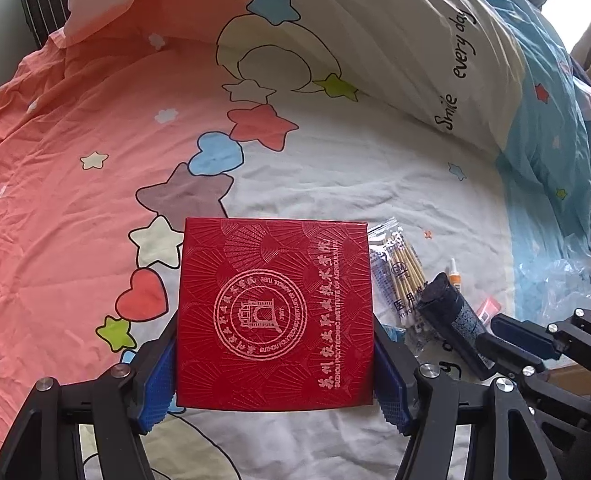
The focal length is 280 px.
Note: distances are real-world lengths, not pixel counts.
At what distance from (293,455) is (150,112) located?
15.33 inches

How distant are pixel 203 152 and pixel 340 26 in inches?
9.39

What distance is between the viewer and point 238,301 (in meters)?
0.091

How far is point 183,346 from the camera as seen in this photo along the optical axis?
0.275 ft

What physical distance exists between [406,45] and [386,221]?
23.5cm

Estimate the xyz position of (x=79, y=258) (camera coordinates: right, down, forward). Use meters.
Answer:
(-0.199, 0.017, 0.204)

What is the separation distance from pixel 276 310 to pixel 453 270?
258mm

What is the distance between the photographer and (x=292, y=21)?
287mm

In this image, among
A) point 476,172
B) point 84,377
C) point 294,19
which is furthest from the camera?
point 476,172

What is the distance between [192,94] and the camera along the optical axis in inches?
12.20

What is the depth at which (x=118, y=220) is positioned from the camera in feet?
0.749

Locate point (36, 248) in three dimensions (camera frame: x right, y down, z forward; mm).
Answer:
(-257, 8, 193)

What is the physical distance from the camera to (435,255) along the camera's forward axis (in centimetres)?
28.8

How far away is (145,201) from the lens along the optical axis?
0.242m

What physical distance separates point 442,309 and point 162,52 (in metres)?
0.483

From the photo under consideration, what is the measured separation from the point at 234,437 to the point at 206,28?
0.479 metres

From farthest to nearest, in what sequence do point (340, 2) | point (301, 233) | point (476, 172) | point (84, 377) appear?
point (476, 172) > point (340, 2) > point (84, 377) > point (301, 233)

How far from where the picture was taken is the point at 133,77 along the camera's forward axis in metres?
0.293

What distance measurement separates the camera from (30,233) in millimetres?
196

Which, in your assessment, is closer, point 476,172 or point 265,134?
point 265,134

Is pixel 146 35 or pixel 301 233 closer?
pixel 301 233

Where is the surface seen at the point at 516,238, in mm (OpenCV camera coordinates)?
(346, -3, 340)

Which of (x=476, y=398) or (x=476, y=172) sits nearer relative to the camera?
(x=476, y=398)
